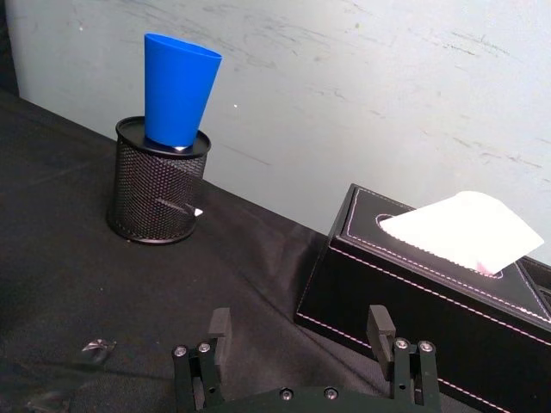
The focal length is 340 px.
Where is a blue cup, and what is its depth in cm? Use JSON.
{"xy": [181, 68], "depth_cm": 25.8}
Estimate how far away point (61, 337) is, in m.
0.22
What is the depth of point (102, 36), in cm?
74.1
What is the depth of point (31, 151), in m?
0.40
